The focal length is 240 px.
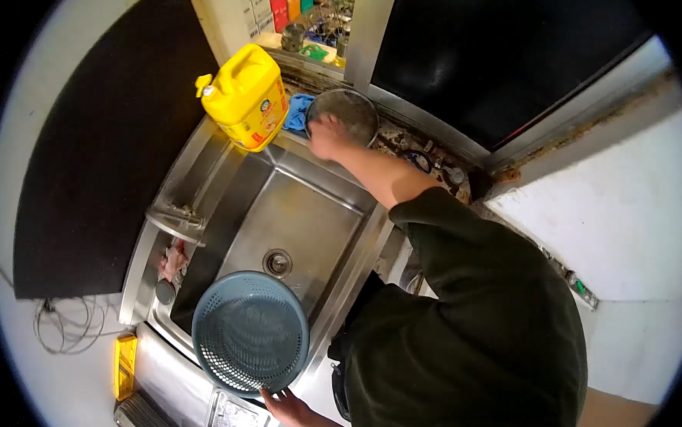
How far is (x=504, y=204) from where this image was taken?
0.59 m

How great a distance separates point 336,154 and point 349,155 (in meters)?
0.04

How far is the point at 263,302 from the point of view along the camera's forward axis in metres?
0.62

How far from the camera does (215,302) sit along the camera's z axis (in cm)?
55.7

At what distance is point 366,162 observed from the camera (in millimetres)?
419

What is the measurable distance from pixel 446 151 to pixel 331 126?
36.9 cm

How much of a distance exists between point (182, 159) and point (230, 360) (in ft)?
1.82

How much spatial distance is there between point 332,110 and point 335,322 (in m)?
0.61

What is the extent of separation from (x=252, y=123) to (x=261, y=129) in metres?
0.05

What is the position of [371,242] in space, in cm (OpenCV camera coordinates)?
(8.1, 7.7, 62.3)

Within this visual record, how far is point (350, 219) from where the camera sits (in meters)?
1.18

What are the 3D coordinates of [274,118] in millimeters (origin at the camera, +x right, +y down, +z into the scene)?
(-181, -255, 579)

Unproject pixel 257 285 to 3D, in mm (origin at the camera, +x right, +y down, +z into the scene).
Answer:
(-241, 205, 622)

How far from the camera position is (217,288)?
1.896 feet

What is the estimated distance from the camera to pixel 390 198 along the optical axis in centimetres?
36.8

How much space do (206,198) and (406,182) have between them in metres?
0.57

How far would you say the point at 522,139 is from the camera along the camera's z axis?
0.48 m

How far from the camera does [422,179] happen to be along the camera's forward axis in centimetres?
33.3
